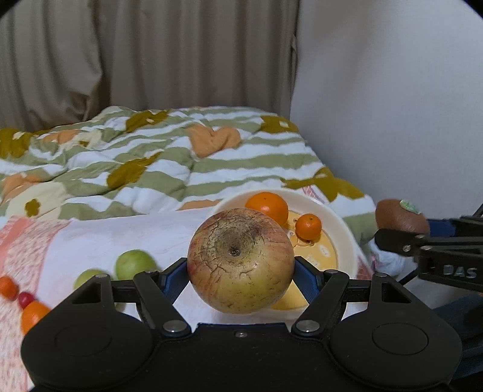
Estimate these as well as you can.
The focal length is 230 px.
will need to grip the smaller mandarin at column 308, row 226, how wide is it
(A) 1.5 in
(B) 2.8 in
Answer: A
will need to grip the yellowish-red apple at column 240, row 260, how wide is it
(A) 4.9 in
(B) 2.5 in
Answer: B
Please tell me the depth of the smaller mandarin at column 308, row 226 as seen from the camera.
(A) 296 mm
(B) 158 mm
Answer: A
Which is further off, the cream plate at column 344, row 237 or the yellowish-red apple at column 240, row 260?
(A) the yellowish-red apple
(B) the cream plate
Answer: B
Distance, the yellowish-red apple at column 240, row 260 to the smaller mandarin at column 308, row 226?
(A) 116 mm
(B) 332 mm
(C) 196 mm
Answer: C
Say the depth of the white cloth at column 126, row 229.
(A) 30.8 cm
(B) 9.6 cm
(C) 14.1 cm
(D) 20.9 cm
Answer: A
